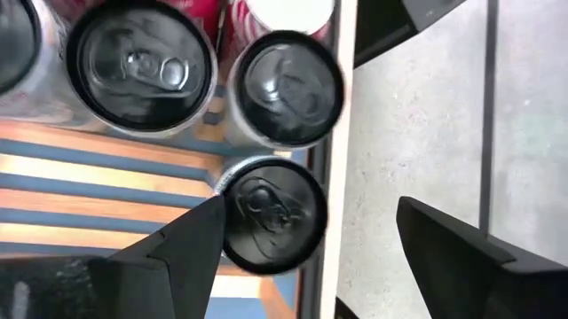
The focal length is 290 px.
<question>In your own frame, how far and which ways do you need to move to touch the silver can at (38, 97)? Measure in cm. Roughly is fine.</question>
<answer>left 11, up 4 and forward 2</answer>
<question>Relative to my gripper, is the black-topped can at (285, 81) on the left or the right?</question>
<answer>left</answer>
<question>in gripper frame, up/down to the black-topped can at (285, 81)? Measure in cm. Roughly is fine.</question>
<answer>up 4</answer>
